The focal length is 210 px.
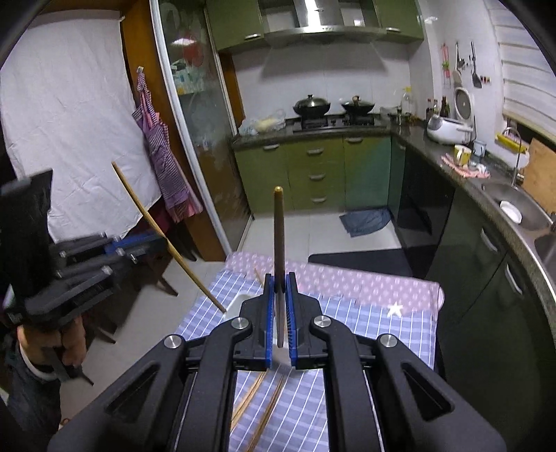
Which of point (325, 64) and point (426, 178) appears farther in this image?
point (325, 64)

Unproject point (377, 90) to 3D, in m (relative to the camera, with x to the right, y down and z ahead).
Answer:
(0.973, -1.335, 1.559)

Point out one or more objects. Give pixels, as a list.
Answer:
- brown chopstick (279, 236)

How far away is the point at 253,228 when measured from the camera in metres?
2.013

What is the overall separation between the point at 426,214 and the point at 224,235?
1.311 metres

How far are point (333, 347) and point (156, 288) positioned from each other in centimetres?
189.0

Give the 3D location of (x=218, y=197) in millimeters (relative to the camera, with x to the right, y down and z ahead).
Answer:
(-406, -227, 1454)

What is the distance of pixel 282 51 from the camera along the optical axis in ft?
4.821

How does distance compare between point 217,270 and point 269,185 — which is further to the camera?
point 269,185

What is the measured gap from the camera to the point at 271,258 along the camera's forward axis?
0.632m

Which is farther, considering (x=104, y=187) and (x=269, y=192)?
(x=269, y=192)

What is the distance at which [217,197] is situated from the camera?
143.0 cm

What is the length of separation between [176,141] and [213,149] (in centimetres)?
32.8

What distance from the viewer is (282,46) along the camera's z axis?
1411 mm

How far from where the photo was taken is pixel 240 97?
5.924 ft

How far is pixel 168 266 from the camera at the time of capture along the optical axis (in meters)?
1.770

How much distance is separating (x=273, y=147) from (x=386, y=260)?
120.9cm

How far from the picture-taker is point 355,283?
503mm
